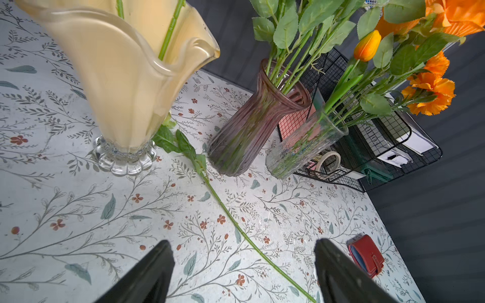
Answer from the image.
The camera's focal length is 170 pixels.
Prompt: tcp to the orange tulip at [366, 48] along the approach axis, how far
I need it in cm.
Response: The orange tulip at [366, 48]: 28.4 centimetres.

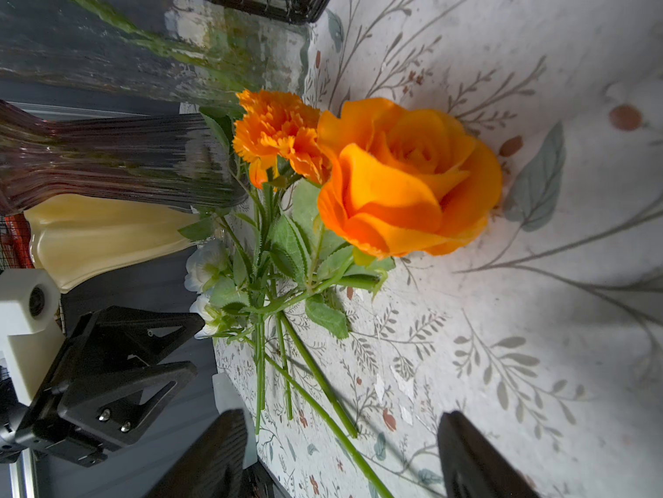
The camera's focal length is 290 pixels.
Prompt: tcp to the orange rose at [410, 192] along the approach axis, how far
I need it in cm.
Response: The orange rose at [410, 192]: 3.1 centimetres.

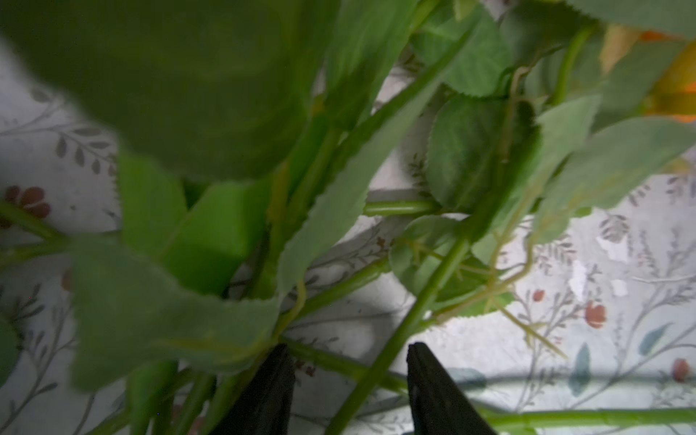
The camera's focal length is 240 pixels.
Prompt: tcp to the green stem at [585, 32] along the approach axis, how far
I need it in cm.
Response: The green stem at [585, 32]: 3.1 centimetres.

